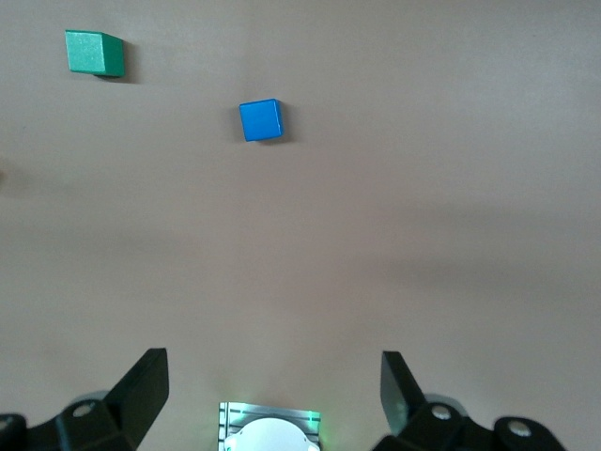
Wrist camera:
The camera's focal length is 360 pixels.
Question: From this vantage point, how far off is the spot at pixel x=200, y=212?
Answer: 57.9 cm

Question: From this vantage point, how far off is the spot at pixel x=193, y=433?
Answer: 72.1 cm

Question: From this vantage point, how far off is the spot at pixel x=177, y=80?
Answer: 51.9 cm

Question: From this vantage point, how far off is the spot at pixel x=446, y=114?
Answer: 52.0 cm

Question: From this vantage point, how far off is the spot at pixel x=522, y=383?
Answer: 65.5 cm

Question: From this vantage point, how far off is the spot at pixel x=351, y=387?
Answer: 67.1 cm

